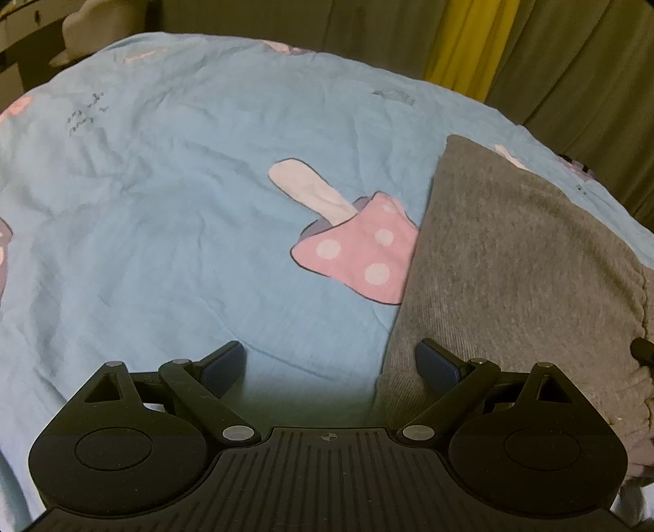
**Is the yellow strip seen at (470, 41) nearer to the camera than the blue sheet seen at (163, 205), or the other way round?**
The blue sheet

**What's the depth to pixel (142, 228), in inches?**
Approx. 7.8 in

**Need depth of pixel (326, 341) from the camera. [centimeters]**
Approx. 18.1 cm

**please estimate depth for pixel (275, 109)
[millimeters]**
Approx. 301 mm

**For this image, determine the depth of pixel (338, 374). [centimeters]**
Approx. 17.2 cm

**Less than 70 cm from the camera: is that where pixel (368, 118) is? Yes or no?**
Yes

